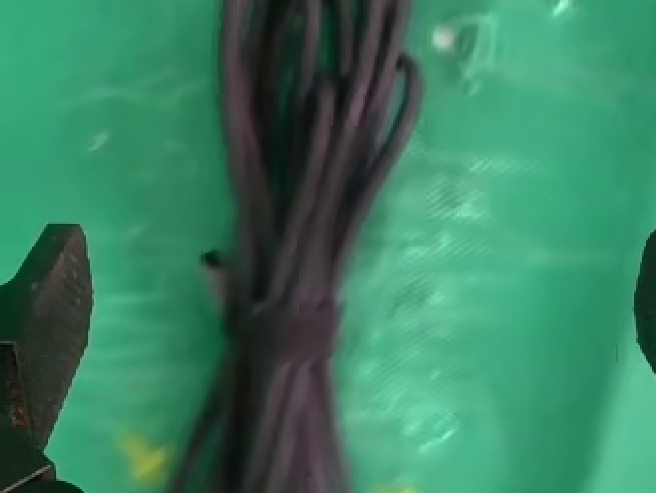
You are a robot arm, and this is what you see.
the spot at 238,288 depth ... 207 mm
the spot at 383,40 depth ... 190 mm
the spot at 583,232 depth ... 208 mm
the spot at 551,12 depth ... 196 mm
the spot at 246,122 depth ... 194 mm
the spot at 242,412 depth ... 211 mm
